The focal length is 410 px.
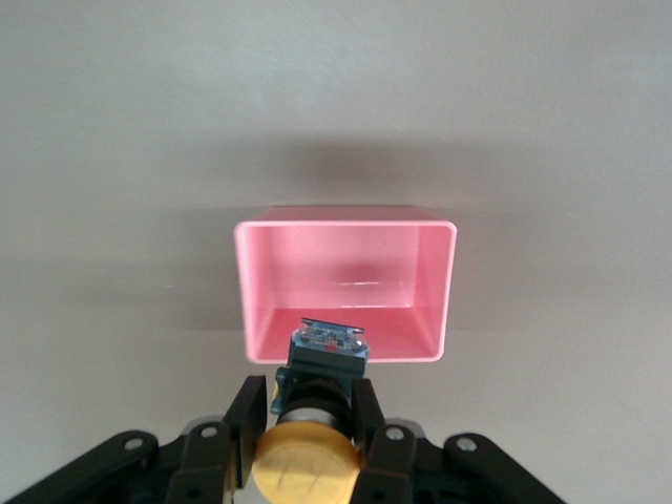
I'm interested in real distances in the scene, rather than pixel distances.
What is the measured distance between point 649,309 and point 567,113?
205 millimetres

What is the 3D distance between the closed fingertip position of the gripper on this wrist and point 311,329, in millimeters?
36

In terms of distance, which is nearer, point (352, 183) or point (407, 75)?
point (407, 75)

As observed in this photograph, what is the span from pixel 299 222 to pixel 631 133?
27.2cm

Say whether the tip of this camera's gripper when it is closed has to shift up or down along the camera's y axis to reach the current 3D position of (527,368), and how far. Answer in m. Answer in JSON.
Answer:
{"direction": "down", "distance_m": 0.051}

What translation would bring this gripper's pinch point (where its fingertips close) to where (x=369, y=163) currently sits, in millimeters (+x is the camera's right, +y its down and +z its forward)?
(35, -131, 155)

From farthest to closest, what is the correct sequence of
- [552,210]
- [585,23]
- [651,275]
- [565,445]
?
1. [565,445]
2. [651,275]
3. [552,210]
4. [585,23]

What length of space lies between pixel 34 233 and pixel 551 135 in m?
0.424

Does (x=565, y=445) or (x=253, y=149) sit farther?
(x=565, y=445)

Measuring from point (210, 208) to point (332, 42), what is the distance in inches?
6.14

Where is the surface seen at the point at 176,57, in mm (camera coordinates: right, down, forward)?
(-116, -141, 288)

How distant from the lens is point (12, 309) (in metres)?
0.353

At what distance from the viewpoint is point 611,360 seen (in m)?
0.392

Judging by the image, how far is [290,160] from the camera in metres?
0.316

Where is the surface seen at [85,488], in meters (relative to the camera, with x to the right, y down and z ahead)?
(-0.057, 0.053, 0.090)

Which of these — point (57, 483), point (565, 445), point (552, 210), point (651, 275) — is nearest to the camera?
point (57, 483)

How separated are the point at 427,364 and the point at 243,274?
8.24 inches

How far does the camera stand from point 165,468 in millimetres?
106

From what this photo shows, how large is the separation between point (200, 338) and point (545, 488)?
1.071ft

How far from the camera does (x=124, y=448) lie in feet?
0.341

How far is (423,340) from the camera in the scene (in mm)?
322

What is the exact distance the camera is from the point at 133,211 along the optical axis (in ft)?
1.071

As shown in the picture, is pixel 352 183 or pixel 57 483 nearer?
pixel 57 483

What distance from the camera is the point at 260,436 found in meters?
0.154

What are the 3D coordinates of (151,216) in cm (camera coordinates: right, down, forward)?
(-15.2, -3.0, 32.8)

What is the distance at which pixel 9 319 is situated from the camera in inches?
14.03

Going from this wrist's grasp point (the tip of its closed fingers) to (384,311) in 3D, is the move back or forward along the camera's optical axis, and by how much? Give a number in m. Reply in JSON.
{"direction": "forward", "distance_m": 0.194}
